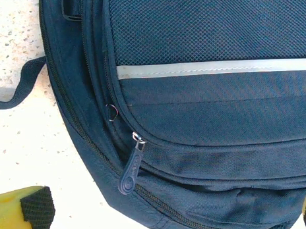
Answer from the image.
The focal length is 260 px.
**Depth to the spot at pixel column 148, row 118, please. Roughly is fine. Tell me briefly.**
Maybe 18 centimeters.

**How far does the large soft navy-blue fabric backpack at column 239, row 48 lie from the point of view of this shot? Roughly is fine. Tell me briefly.**
19 centimeters.

**How far away from the viewer does the spot at pixel column 207, row 140 sit? Roughly is fine. Tell me briefly.**
Its depth is about 18 centimeters.

**does the spot at pixel column 278, row 39 sit closer to the lens than the spot at pixel column 60, row 120 does**
Yes

**Quick one: depth of the spot at pixel column 260, row 58? Roughly is fine. Tell me briefly.**
Its depth is about 19 centimeters.

**Range to the spot at pixel column 109, row 192? Roughly is fine. Tell me briefly.**
Around 21 centimeters.

